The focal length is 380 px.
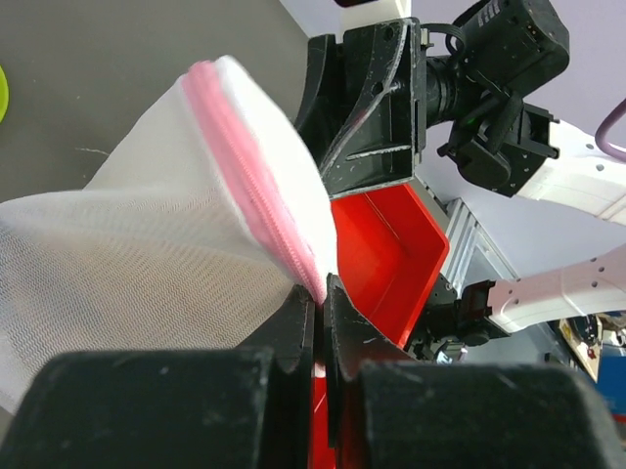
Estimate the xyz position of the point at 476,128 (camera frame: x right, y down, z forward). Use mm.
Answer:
(131, -88, 314)

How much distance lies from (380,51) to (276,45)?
457 millimetres

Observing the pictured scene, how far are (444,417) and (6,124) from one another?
19.02 inches

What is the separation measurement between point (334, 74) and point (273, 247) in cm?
19.4

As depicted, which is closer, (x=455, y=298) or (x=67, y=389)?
(x=67, y=389)

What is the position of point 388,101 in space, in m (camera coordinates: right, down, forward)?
(0.046, -0.087, 0.247)

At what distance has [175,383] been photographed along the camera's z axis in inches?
1.27

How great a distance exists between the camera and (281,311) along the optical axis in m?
0.104

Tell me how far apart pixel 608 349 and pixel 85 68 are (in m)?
1.347

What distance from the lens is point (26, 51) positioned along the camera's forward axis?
39.9 centimetres

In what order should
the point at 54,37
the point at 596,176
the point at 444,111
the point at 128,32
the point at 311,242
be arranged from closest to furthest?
the point at 311,242 → the point at 444,111 → the point at 596,176 → the point at 54,37 → the point at 128,32

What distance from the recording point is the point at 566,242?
32.31 inches

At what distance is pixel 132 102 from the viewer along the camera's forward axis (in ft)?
1.496

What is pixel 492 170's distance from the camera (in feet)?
1.067

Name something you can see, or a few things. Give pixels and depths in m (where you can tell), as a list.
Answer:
- tray [391, 254]: 0.672 m
- bag [147, 264]

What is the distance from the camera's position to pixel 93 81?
43.4cm

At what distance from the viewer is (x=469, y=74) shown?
0.290 meters

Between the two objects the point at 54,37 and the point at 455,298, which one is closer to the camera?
the point at 54,37
